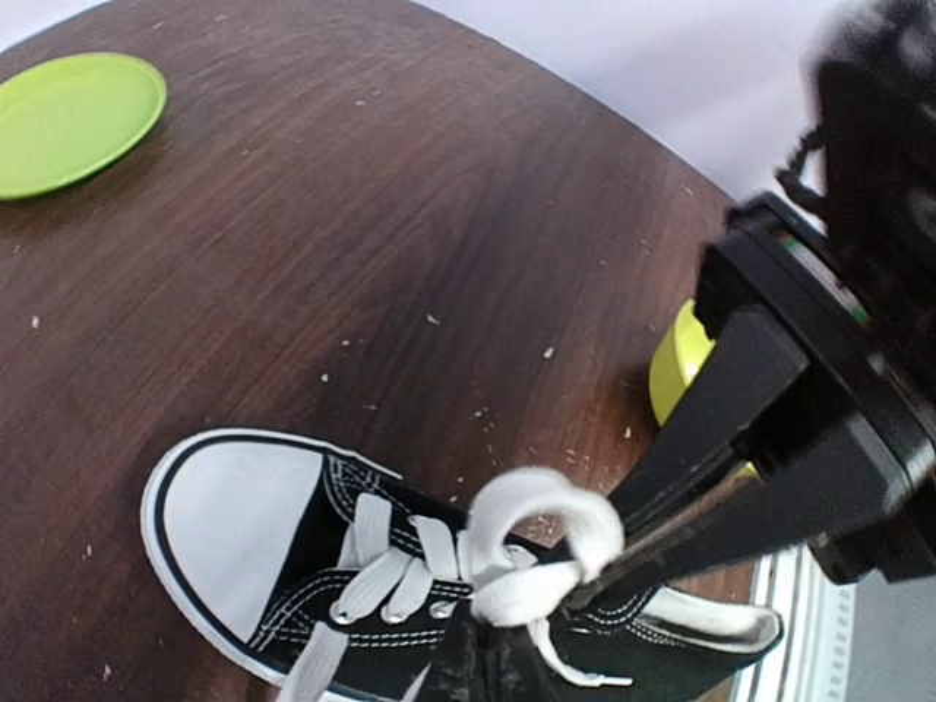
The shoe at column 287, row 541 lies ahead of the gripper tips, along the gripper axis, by 1.7 inches.
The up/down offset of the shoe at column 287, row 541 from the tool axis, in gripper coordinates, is 0.9 inches down.
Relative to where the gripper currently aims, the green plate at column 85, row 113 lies 10.3 inches to the left and 5.7 inches up.
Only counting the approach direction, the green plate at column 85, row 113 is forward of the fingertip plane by 8.0 inches.
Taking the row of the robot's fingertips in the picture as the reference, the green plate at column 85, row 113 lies above it.
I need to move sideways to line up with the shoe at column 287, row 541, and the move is 2.5 inches to the left.
